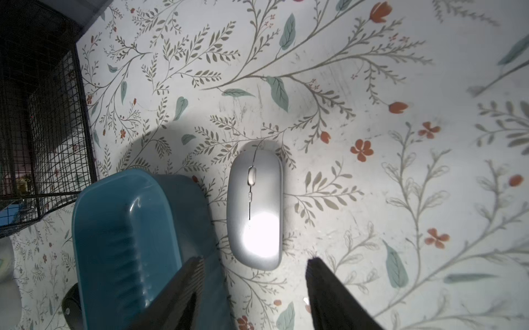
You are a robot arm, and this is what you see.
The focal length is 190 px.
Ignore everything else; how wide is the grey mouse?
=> 5.6 centimetres.
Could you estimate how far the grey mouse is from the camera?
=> 17.3 centimetres.
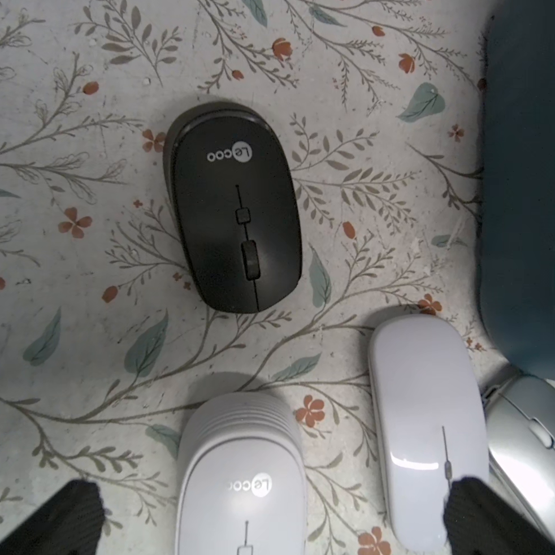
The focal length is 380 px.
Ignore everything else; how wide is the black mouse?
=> 5.5 centimetres.
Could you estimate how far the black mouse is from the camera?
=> 16.9 centimetres.
